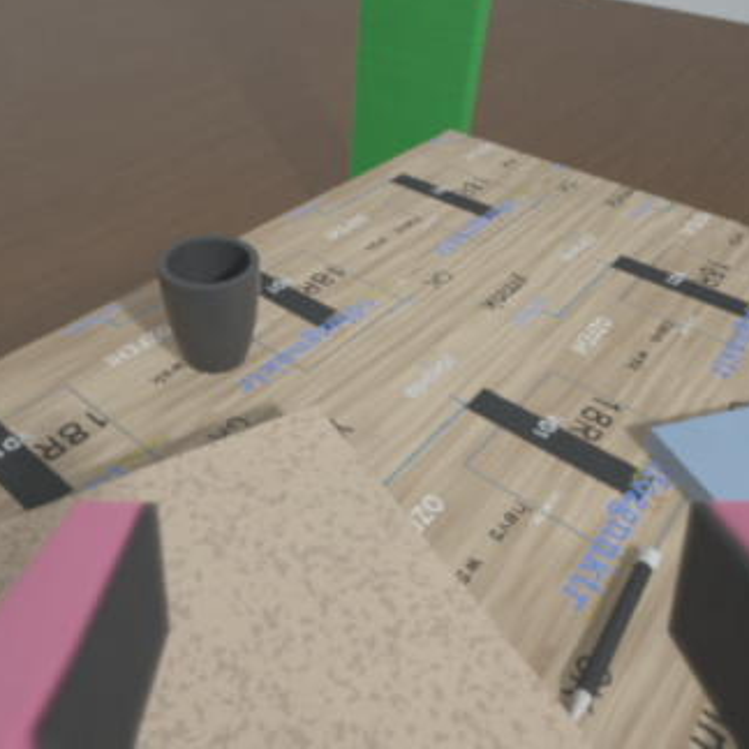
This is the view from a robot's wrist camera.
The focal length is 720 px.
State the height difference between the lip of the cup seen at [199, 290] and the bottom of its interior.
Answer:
about 6.4 cm
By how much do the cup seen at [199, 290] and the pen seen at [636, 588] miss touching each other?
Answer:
about 23.0 cm
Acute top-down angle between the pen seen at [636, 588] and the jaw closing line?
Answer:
about 53 degrees
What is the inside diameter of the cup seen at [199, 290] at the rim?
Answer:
about 4.7 cm
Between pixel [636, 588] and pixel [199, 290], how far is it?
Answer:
about 25.1 cm
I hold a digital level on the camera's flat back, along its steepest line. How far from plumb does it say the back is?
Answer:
about 41 degrees
